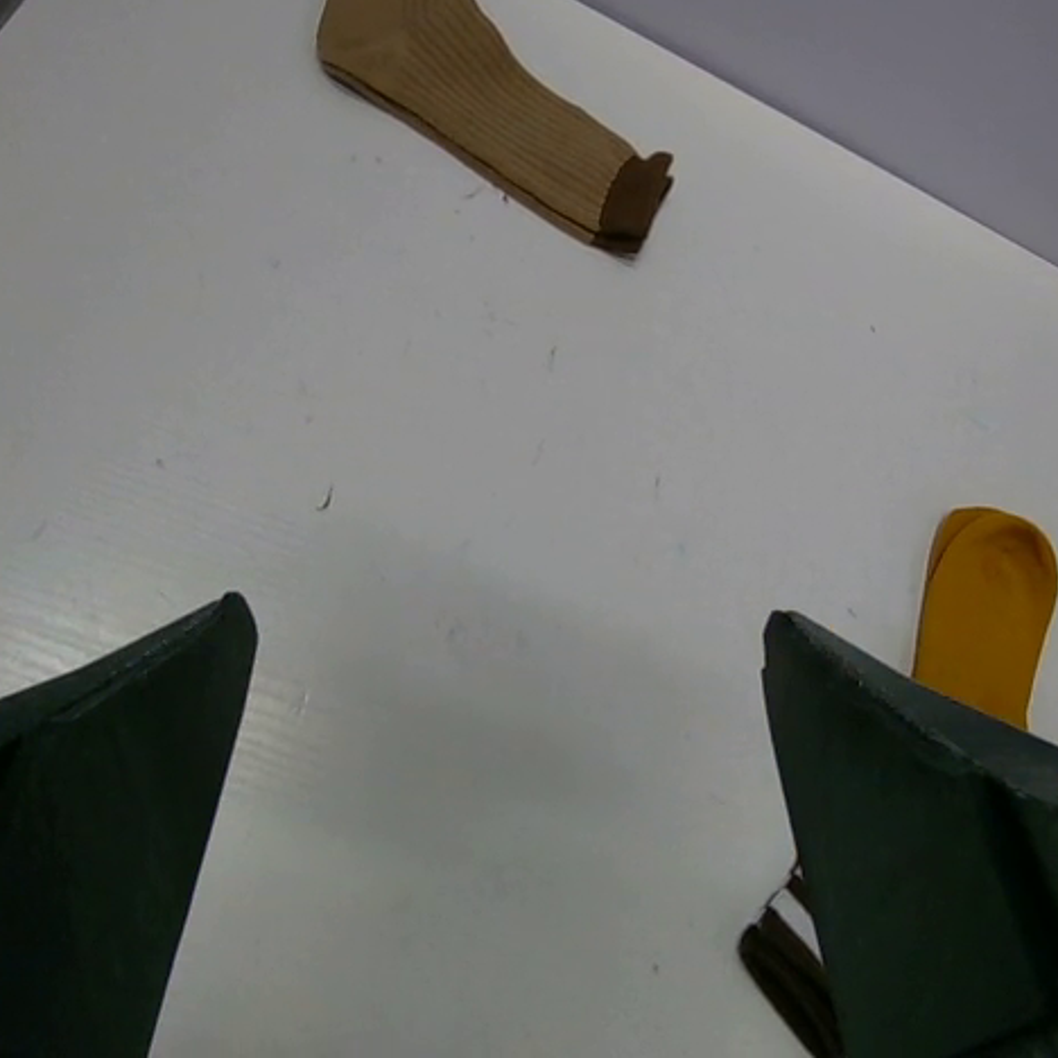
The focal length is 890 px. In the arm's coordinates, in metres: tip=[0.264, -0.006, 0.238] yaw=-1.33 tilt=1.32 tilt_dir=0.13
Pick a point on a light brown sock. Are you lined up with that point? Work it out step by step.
Light brown sock: at (405, 39)
Where the gripper would land, going straight down: (310, 786)
Offset right in the picture ≈ 0.001 m
Offset up in the picture ≈ 0.382 m
Picture right, in the arm's axes = (cos(yaw), sin(yaw)) = (cos(-1.33), sin(-1.33)) = (0.238, -0.971)
Picture up, in the arm's axes = (-sin(yaw), cos(yaw)) = (0.971, 0.238)
Move = offset right · picture right + offset up · picture up = 0.001 · (0.238, -0.971) + 0.382 · (0.971, 0.238) = (0.371, 0.090) m
New position = tip + move = (0.264, -0.006) + (0.371, 0.090) = (0.635, 0.084) m
Length of the move = √(0.371² + 0.090²) = 0.382 m
Lined up (within 0.02 m)? 0.382 ≥ 0.02, so no
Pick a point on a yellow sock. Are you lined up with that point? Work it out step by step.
Yellow sock: at (989, 600)
Where the gripper would land, going straight down: (310, 786)
Offset right in the picture ≈ 0.361 m
Offset up in the picture ≈ 0.119 m
Picture right, in the arm's axes = (cos(yaw), sin(yaw)) = (cos(-1.33), sin(-1.33)) = (0.238, -0.971)
Picture up, in the arm's axes = (-sin(yaw), cos(yaw)) = (0.971, 0.238)
Move = offset right · picture right + offset up · picture up = 0.361 · (0.238, -0.971) + 0.119 · (0.971, 0.238) = (0.201, -0.322) m
New position = tip + move = (0.264, -0.006) + (0.201, -0.322) = (0.465, -0.328) m
Length of the move = √(0.201² + (-0.322)²) = 0.380 m
Lined up (within 0.02 m)? 0.380 ≥ 0.02, so no
